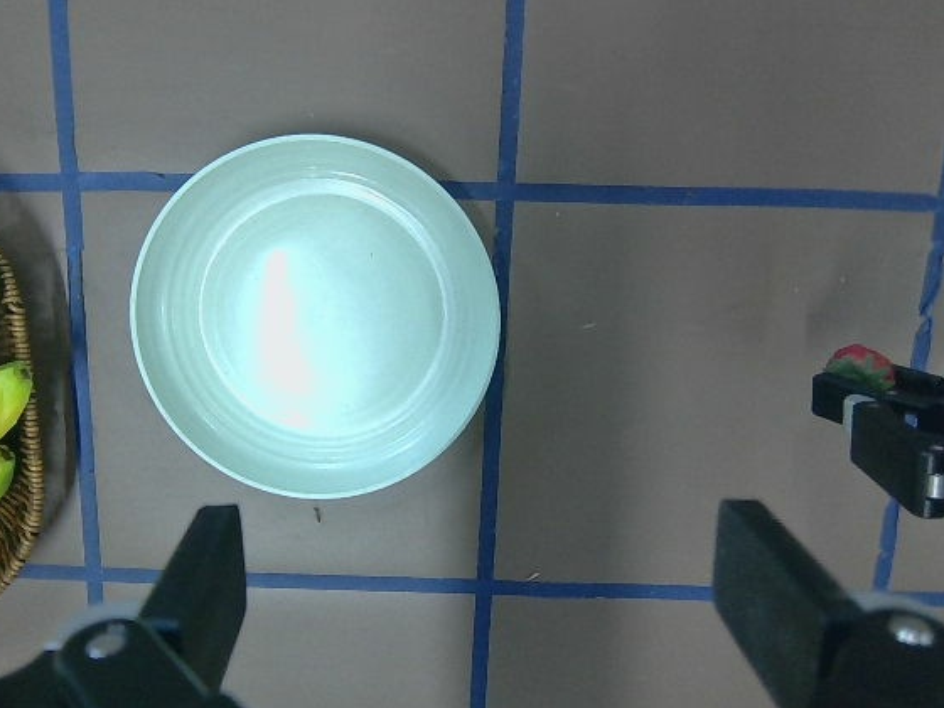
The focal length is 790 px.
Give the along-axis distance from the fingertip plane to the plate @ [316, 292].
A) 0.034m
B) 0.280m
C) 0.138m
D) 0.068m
B
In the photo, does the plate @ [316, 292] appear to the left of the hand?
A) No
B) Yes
B
